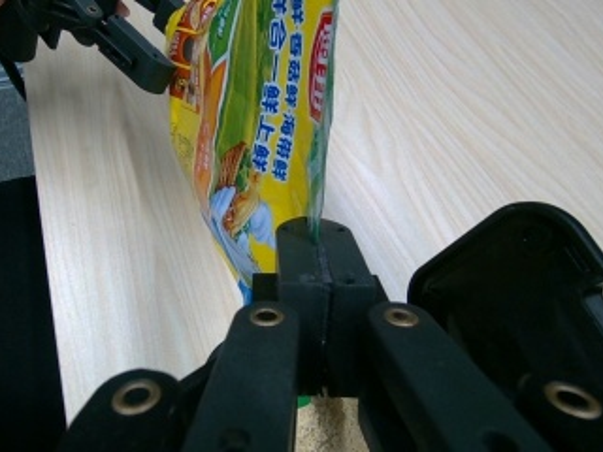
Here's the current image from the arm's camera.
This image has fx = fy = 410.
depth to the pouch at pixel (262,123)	10.9 centimetres.
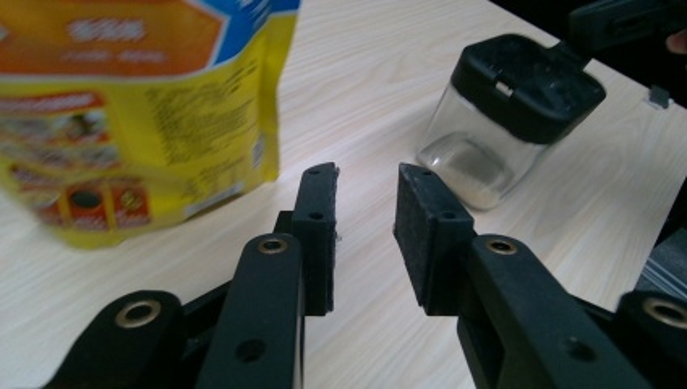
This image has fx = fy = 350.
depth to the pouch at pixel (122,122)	13.0 centimetres.
